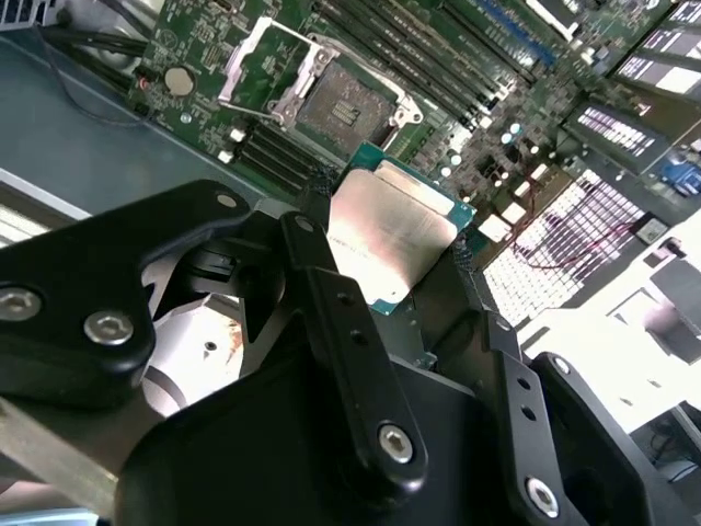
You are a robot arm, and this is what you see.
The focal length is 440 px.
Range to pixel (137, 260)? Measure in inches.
Maybe 3.0 inches.

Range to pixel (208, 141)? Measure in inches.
Maybe 13.6 inches.

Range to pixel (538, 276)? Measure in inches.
Maybe 15.7 inches.

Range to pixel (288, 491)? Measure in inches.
Maybe 2.3 inches.

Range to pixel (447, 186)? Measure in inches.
Maybe 14.2 inches.

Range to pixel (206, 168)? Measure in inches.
Maybe 13.3 inches.

